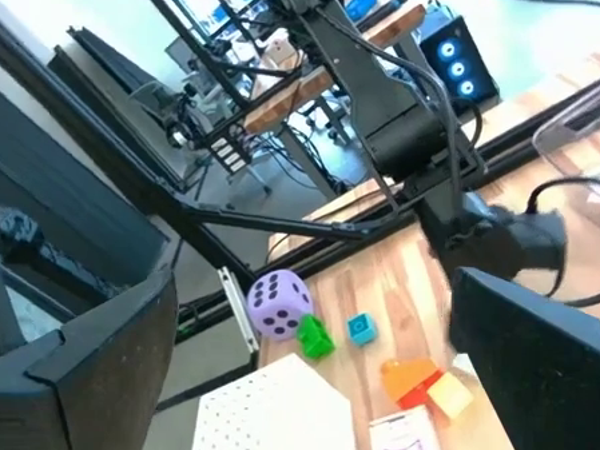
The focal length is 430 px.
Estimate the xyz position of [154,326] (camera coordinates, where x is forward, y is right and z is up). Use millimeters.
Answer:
(88, -30, -21)

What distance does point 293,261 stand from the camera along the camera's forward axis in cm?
81.4

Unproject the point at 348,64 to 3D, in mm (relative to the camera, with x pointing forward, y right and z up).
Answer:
(391, 43, 144)

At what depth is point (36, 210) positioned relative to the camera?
2766mm

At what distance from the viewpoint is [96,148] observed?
2.030ft

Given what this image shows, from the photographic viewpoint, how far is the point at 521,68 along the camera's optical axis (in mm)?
2339

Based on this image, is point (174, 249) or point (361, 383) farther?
point (174, 249)

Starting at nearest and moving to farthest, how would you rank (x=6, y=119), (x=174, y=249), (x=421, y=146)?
(x=421, y=146) → (x=6, y=119) → (x=174, y=249)

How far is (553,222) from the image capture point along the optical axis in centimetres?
38.5

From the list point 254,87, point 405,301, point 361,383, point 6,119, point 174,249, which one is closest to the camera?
point 361,383

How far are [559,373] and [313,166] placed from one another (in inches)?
69.79

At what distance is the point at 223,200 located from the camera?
3.561 metres

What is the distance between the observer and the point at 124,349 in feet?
0.247

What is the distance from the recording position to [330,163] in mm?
2832

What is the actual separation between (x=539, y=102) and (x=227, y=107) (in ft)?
4.753

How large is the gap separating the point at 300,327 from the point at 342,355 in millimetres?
85

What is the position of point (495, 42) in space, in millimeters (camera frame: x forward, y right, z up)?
(2705, 1207, 1134)

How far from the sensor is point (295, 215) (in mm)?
2654

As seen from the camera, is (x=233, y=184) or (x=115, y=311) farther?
(x=233, y=184)

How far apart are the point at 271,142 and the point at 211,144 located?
0.277 metres

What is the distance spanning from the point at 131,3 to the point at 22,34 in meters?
0.989

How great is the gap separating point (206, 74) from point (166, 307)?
229.6 centimetres

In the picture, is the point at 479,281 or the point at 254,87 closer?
the point at 479,281
